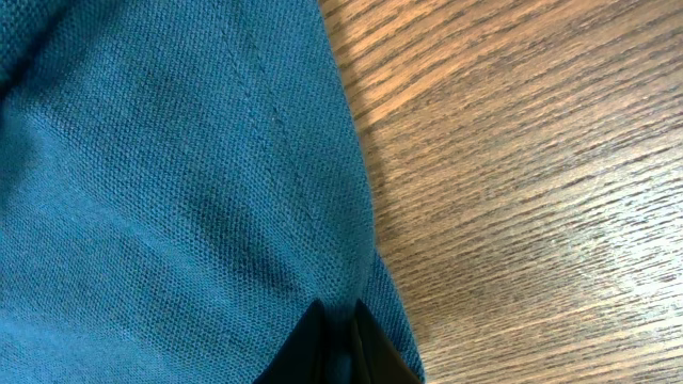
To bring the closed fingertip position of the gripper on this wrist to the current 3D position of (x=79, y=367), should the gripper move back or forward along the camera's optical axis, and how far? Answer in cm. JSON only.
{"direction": "forward", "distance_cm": 2.1}

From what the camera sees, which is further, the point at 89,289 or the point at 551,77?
the point at 89,289

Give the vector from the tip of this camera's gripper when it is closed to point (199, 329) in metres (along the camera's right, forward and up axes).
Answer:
(-0.038, 0.000, -0.003)

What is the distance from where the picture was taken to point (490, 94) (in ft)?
0.26

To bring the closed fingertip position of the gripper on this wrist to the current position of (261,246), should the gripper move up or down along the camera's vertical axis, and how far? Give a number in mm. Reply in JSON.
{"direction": "up", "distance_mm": 21}

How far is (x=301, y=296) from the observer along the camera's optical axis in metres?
0.09

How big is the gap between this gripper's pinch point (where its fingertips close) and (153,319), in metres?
0.05

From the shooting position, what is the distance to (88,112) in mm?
85

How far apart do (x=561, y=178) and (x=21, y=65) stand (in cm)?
13.5

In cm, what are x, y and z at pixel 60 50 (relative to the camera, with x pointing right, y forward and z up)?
(-6.9, 8.5, 3.5)

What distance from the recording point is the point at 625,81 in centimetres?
7.5

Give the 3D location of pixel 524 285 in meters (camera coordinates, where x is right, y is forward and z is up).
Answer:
(0.048, 0.088, -0.024)

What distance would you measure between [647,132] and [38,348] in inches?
7.21

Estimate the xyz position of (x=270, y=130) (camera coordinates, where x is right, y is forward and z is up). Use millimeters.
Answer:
(-16, 83, 14)

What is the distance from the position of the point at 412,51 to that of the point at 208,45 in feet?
0.16

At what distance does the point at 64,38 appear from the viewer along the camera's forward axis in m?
0.08

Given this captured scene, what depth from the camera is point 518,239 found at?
0.09 metres

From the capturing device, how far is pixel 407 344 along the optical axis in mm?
93

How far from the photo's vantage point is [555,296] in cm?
8.8

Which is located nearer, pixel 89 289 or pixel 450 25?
pixel 450 25

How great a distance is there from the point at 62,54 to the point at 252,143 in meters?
0.05

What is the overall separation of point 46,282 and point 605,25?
0.525ft

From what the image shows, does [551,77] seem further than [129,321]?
No

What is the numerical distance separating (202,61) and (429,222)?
2.70 inches

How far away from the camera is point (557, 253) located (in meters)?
0.09
